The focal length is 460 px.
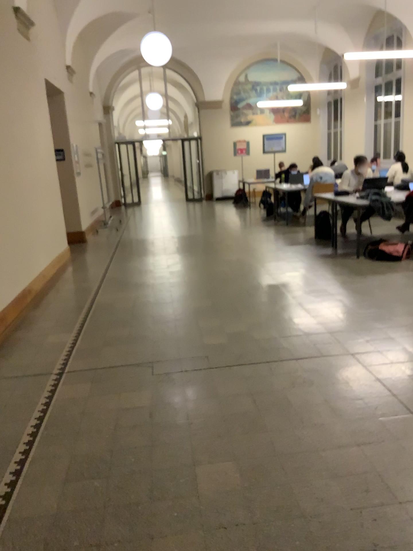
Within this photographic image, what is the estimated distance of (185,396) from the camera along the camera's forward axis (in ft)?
9.10

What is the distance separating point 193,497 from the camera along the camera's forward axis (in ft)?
6.39

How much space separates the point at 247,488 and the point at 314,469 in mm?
320

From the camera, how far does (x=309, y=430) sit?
7.66 feet

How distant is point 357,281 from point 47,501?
3.60m

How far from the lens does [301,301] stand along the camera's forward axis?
14.0ft

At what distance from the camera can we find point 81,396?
9.39 ft

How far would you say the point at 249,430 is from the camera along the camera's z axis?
93.6 inches

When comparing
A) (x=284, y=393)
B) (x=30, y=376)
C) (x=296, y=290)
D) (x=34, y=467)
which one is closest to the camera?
(x=34, y=467)

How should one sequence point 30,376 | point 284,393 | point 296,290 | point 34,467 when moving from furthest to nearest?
1. point 296,290
2. point 30,376
3. point 284,393
4. point 34,467

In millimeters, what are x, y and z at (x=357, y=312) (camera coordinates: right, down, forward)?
(1275, 359, 3879)

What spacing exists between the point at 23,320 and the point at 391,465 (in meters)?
3.46

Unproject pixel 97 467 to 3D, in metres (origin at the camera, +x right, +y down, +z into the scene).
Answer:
(-0.51, 0.94, 2.18)

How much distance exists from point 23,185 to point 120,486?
12.2 ft

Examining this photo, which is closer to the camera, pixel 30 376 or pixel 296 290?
pixel 30 376

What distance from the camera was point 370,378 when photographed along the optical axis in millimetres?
2787

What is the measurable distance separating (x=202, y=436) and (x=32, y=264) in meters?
3.24

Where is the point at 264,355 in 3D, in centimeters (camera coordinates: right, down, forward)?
(41, 60, 323)

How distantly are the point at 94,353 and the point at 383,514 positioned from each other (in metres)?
2.31

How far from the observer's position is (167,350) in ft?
11.3

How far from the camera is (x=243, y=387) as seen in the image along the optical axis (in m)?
2.82

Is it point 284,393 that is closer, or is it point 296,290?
point 284,393
